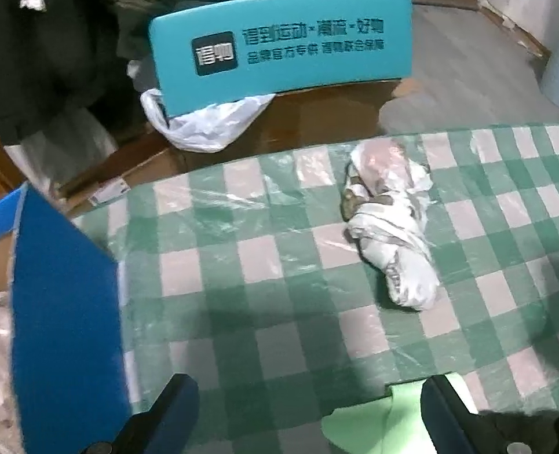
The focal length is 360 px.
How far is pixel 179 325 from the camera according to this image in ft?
0.76

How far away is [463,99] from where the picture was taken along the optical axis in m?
0.94

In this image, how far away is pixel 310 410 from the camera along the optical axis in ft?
0.67

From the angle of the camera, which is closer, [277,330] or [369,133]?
[277,330]

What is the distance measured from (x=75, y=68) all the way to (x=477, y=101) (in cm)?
104.0

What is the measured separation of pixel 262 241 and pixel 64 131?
598mm

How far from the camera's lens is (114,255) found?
26.1 centimetres

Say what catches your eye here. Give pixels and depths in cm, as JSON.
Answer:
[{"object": "pale green sheet", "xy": [390, 449], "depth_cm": 18.7}]

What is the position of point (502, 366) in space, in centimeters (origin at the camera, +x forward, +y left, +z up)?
(21.4, -16.8, -10.0)

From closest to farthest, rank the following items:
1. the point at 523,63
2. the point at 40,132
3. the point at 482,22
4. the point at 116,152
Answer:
the point at 40,132
the point at 116,152
the point at 523,63
the point at 482,22

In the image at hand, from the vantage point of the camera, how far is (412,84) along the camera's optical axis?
22.87 inches

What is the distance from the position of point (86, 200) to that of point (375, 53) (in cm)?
54.4

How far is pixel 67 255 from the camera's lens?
0.19 m

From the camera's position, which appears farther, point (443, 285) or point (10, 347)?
point (443, 285)

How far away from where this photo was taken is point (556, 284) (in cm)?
24.5

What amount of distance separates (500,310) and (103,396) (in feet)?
0.96

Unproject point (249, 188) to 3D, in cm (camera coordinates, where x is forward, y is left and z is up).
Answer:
(28.6, 2.4, 3.1)

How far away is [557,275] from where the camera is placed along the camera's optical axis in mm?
249
